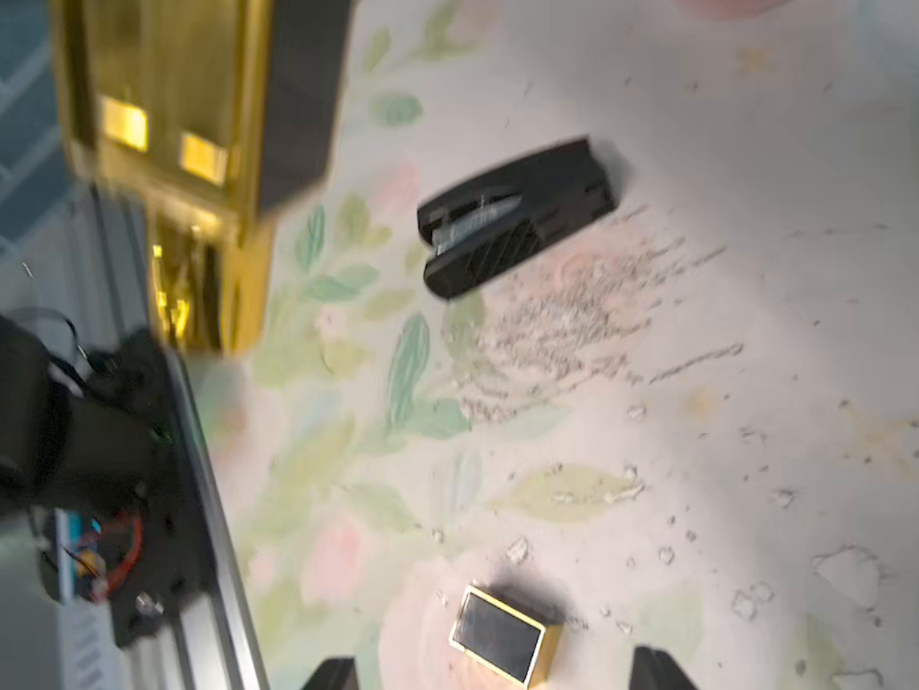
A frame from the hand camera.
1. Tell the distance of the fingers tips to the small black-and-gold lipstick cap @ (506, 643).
0.13 m
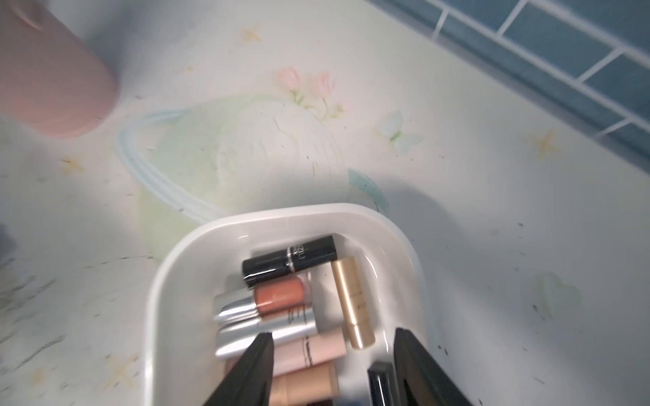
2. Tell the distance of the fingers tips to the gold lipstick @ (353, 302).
0.09 m
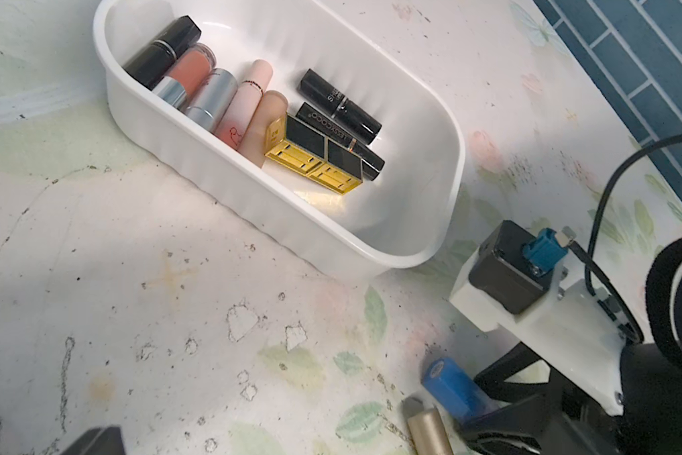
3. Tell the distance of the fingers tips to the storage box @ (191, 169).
0.22 m
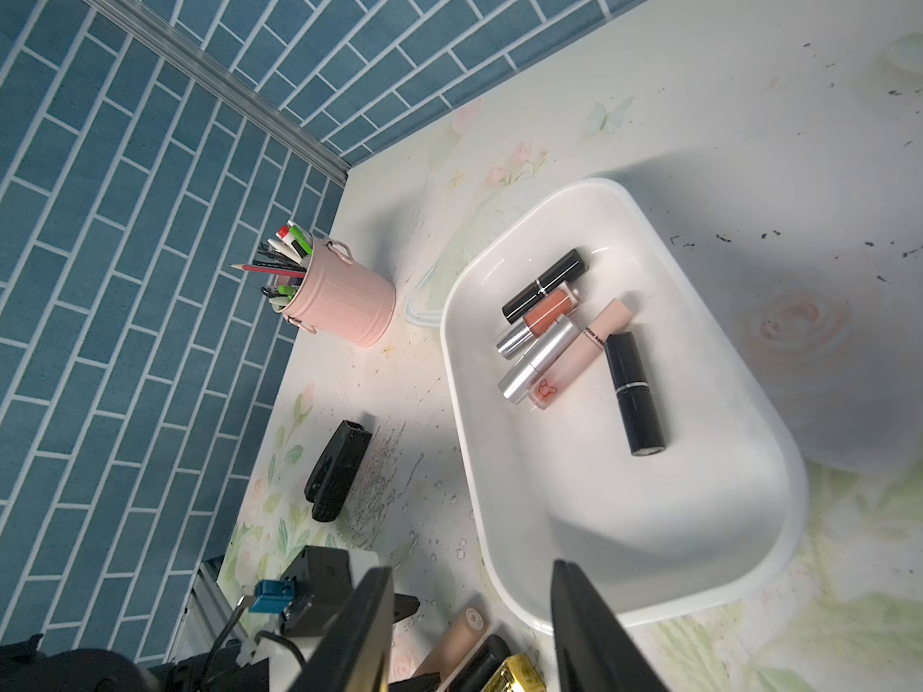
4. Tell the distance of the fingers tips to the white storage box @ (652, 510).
0.19 m
